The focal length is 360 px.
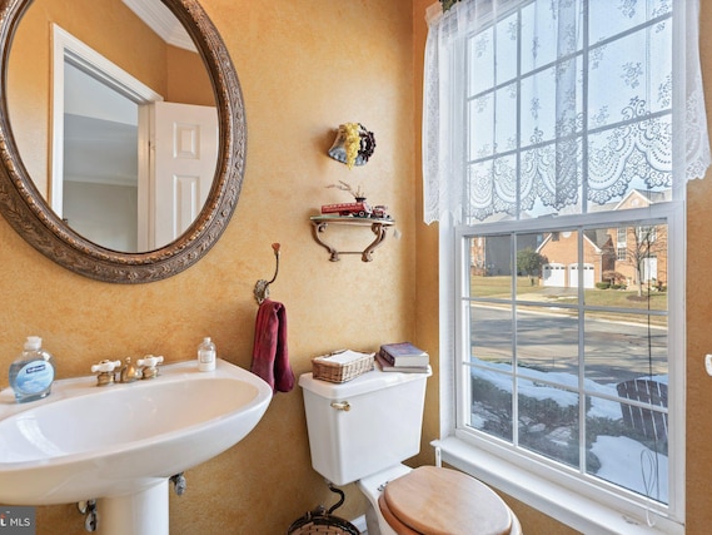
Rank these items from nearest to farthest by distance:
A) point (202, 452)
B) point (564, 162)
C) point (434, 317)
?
point (202, 452) < point (564, 162) < point (434, 317)

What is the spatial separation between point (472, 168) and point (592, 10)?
24.5 inches

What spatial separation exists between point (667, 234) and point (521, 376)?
2.42 feet

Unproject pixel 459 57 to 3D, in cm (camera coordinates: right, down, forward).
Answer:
(47, -96, 165)

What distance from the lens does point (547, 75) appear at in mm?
1321

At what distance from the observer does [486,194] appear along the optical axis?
1.51 metres

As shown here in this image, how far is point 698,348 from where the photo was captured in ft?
3.42

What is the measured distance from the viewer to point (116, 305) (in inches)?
44.0

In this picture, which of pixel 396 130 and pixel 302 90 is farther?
pixel 396 130

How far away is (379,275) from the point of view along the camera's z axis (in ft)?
5.73

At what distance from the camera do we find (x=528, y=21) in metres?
1.39

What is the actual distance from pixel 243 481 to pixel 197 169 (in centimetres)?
116

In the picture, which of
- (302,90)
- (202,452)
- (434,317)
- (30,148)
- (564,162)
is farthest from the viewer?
(434,317)

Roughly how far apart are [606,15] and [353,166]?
100 cm

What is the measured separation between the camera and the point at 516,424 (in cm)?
155

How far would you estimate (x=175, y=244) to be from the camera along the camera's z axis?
1191 millimetres

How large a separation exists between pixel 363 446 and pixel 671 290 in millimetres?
1165

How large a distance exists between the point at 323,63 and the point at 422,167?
2.13 ft

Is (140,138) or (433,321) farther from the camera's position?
(433,321)

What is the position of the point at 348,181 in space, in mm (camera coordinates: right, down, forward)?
(-35, -393, 1633)

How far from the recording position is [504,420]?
1.60 m

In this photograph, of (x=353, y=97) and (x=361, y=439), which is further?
(x=353, y=97)

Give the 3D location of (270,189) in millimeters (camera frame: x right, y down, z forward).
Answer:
(-338, -308, 1417)
